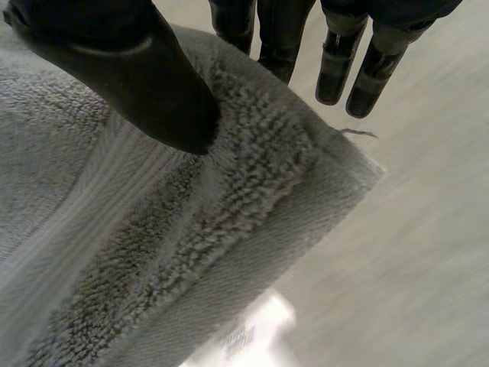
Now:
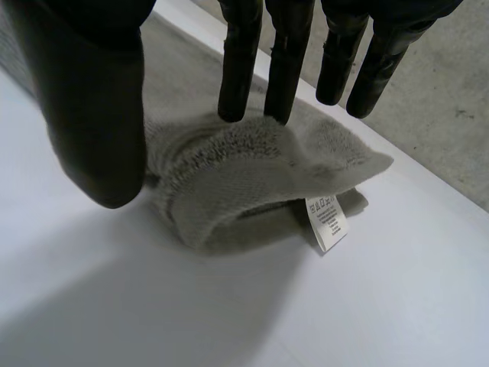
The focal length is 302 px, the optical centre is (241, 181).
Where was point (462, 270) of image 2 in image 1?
out of view
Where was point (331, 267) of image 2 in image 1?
out of view
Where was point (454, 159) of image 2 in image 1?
[312, 343]
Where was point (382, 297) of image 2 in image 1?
out of view
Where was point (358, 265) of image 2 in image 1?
out of view
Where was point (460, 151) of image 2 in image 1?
[318, 337]
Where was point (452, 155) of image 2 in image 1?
[312, 339]
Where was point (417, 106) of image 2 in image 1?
[290, 281]
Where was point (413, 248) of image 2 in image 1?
out of view
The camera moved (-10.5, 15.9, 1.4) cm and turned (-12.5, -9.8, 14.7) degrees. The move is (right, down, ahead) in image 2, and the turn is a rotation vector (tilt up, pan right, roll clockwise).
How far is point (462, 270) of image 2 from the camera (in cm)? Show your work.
Match in image 1: out of view, so can't triangulate
Depth ~ 38.2 cm
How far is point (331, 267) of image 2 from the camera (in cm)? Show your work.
Match in image 1: out of view, so can't triangulate
Depth ~ 30.5 cm
